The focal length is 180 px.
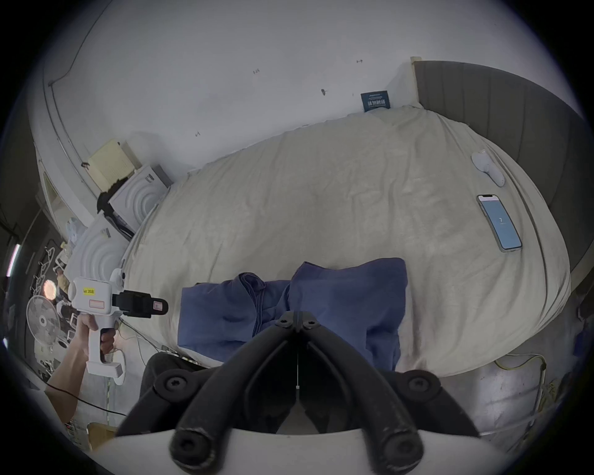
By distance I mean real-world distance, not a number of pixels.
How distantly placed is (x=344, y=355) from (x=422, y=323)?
0.687 ft

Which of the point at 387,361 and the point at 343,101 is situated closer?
the point at 387,361

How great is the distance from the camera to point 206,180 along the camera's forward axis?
86.1cm

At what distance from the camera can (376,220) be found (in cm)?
31.8

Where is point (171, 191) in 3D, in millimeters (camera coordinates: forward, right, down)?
(1116, -978, -362)

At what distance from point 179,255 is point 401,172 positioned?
2.250 ft

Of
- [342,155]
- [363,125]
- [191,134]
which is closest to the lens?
[342,155]

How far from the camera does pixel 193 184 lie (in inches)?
36.64

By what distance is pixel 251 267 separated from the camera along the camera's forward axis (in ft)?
1.158

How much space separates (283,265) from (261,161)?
1.851 feet

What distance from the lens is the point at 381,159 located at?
428 mm

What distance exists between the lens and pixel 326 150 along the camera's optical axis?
22.46 inches

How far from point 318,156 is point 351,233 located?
1.186ft

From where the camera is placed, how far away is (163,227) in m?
0.695

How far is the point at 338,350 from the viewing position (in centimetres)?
6.4

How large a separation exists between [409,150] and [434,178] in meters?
0.148

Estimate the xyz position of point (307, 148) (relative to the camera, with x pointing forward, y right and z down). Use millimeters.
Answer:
(640, 43, -351)

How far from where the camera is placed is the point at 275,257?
349 millimetres

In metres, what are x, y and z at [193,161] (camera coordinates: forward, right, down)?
(1.287, -0.910, -0.668)

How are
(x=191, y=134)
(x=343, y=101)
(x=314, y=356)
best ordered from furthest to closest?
(x=191, y=134) → (x=343, y=101) → (x=314, y=356)

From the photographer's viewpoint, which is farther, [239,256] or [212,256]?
[212,256]

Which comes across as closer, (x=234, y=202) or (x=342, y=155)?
(x=342, y=155)

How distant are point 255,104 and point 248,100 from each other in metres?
0.056
